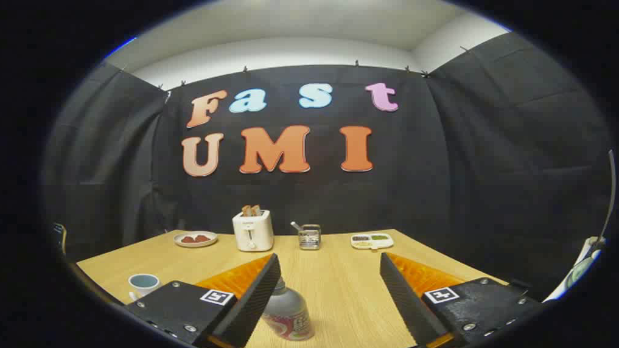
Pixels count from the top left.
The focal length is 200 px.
Operator: i need the depth for the plate at (195, 239)
Robot: 30.1 in.
Operator: I wonder if the small metal holder at (310, 237) is further away from the camera than the small bottle at (288, 315). Write 1 for yes and 0 for no.
Robot: 1
Operator: The white divided tray at (372, 240) or point (176, 138): which one is nearer the camera?
Robot: The closer one is the white divided tray at (372, 240).
Operator: What's the depth to the wooden table at (343, 289)?
Robot: Roughly 15.8 in.
Operator: I'd like the distance from the camera to the white toaster at (253, 230).
Robot: It's roughly 27.0 in from the lens.
Operator: Using depth, how far is the small metal holder at (310, 237) from the small bottle at (288, 315)?
Robot: I get 20.5 in.
Operator: Report the point-to-point distance between the plate at (195, 239) and the white toaster at (253, 230).
Robot: Close to 14.2 in.
